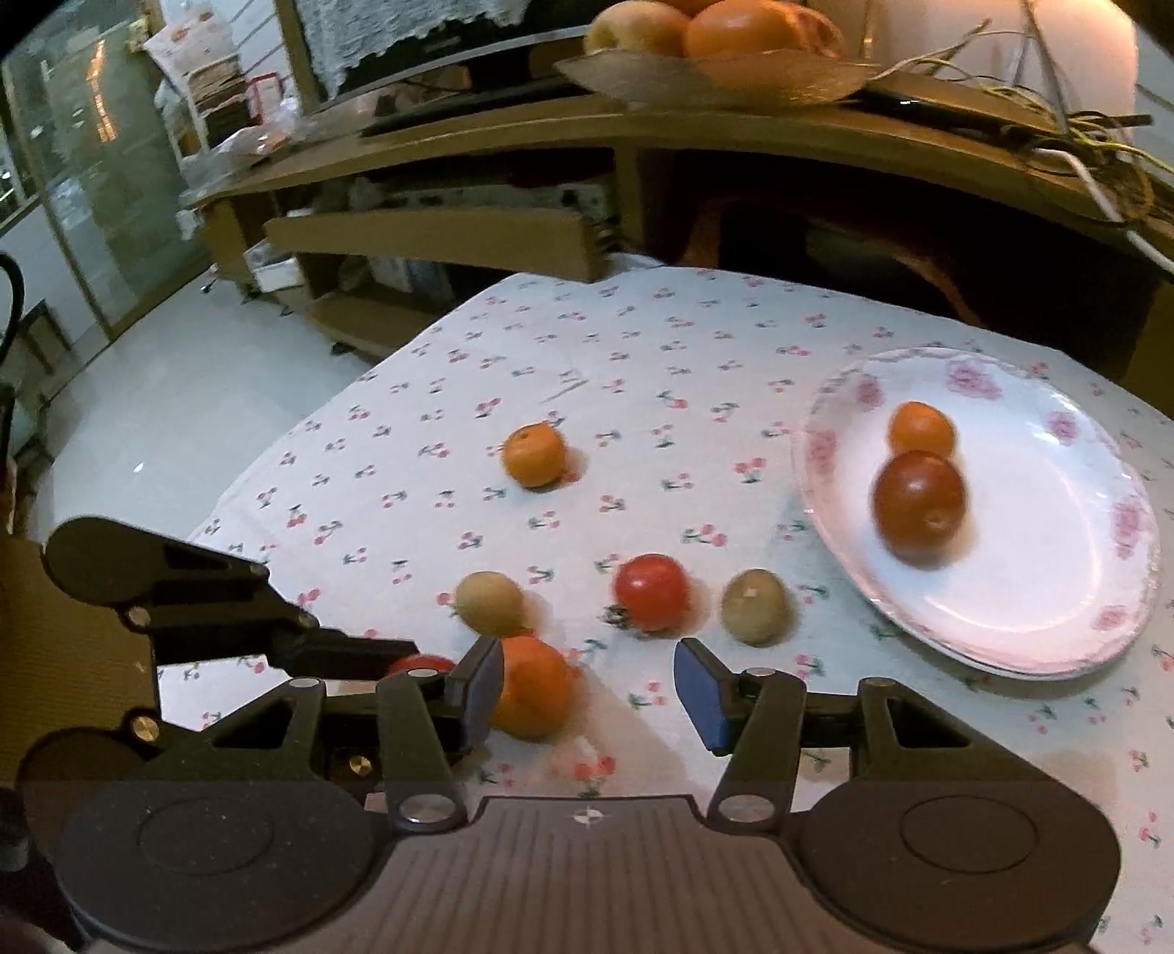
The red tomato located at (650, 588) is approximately 0.03 m in width.
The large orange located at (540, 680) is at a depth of 0.17 m.
